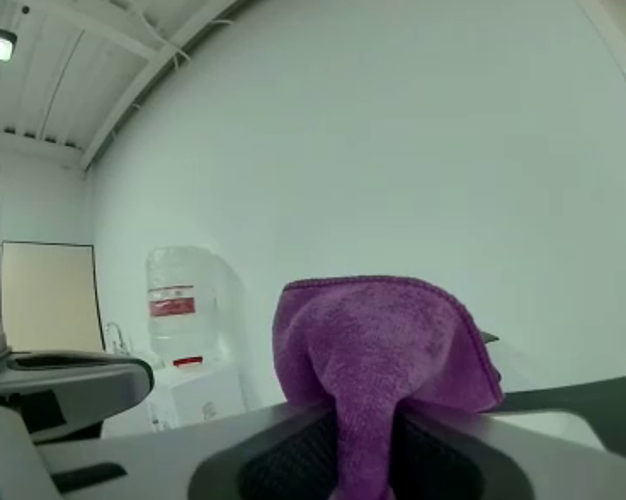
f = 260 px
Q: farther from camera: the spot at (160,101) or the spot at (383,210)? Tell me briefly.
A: The spot at (160,101), it's more distant.
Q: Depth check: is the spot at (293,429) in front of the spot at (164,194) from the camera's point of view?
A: yes
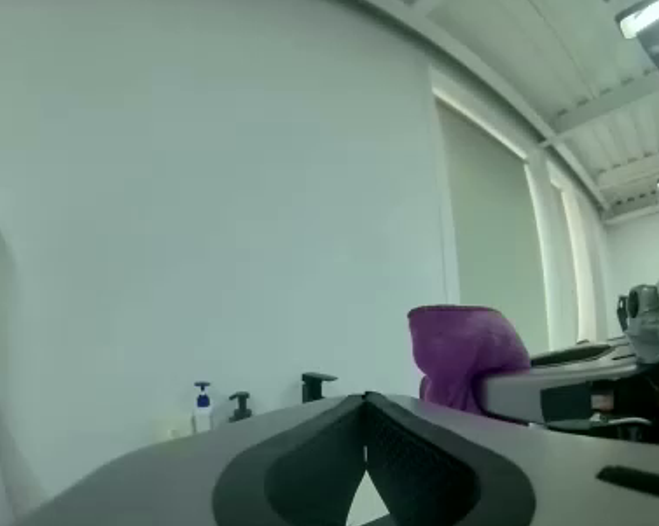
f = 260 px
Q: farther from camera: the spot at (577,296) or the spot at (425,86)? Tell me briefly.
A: The spot at (577,296), it's more distant.
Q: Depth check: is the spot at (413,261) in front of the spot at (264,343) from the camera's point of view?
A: no
